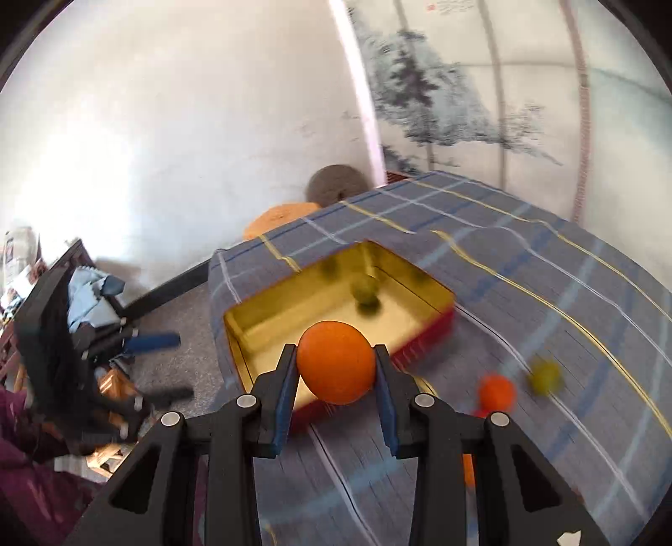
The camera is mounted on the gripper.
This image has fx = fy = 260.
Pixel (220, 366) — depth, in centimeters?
~31.2 centimeters.
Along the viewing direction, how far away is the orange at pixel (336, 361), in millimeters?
~102 millimeters.
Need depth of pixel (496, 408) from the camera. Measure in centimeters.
~17.5 centimeters.
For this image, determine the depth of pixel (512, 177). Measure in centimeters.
~86.5 centimeters.
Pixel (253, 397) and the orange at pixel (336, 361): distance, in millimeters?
~38 millimeters.
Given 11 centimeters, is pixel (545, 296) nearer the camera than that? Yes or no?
No.
